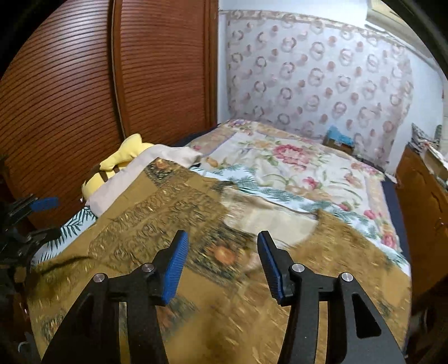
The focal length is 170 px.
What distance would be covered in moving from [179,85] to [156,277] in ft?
3.543

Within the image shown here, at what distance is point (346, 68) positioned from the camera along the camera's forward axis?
41.80 inches

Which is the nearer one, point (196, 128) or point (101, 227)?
point (101, 227)

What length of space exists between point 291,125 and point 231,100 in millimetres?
807

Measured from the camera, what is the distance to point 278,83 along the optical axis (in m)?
1.556

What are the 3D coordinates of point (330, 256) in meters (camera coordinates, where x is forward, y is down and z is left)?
(0.205, 0.097, -0.157)

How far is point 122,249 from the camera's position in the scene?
214mm

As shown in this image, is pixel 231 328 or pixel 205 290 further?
pixel 205 290

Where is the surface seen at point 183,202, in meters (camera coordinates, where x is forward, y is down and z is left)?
(0.286, 0.020, 0.066)

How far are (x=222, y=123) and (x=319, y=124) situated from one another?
43.56 inches

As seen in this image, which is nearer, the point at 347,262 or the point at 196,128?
the point at 347,262

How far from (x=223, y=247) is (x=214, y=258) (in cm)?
2.0

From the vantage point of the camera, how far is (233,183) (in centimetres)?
32.6

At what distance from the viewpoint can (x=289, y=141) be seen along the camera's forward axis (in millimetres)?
1155

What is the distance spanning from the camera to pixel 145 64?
24.79 inches

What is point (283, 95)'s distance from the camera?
1.603 metres

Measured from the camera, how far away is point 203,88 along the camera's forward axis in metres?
1.065
